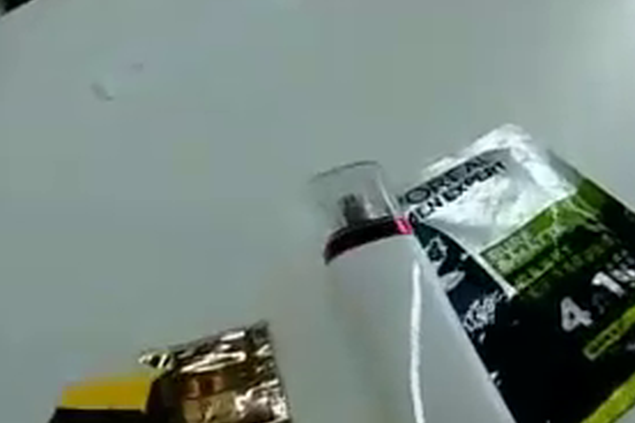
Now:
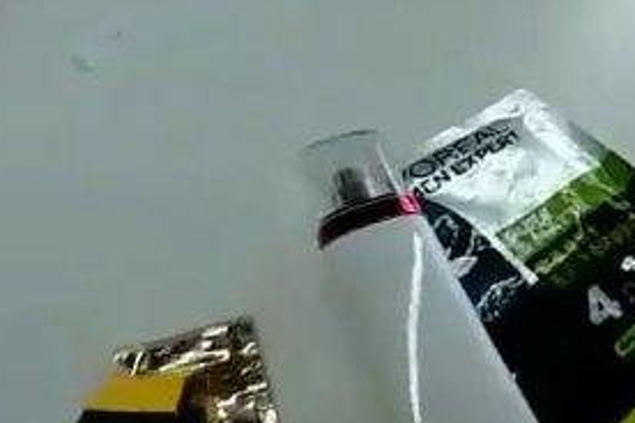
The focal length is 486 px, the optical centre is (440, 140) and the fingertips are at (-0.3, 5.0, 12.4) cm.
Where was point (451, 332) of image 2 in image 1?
[438, 338]
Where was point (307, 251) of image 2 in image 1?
[313, 266]
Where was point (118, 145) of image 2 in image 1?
[136, 171]
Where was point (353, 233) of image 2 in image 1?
[353, 250]
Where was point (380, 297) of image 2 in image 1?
[379, 307]
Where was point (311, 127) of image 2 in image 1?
[316, 157]
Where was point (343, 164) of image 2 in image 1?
[347, 191]
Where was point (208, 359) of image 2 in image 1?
[226, 360]
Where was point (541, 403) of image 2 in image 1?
[516, 400]
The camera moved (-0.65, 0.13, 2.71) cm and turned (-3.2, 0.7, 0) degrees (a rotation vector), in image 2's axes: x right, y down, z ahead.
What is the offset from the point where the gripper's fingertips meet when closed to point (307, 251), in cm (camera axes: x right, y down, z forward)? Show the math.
In image 1: (313, 266)
Lens distortion: too large to triangulate
Depth ≈ 19.0 cm
Right of the camera ≈ -5.5 cm
Down from the camera ≈ 4.6 cm
Offset = (right, down, depth) − fingertips = (-5.5, 4.6, 19.0) − (-0.3, 5.0, 12.4) = (-5.2, -0.4, 6.6) cm
Between the fingers? no
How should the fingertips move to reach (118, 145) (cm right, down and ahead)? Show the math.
In image 1: (136, 171)
Lens distortion: too large to triangulate
Depth ≈ 23.9 cm
Right of the camera ≈ -18.8 cm
Down from the camera ≈ 0.3 cm
Offset = (right, down, depth) − fingertips = (-18.8, 0.3, 23.9) − (-0.3, 5.0, 12.4) = (-18.5, -4.7, 11.5) cm
Between the fingers? no
